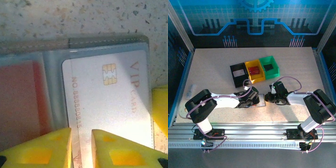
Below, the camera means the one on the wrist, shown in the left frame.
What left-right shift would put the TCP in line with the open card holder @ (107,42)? Around 15 millimeters to the right.
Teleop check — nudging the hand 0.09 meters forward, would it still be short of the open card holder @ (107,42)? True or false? False.
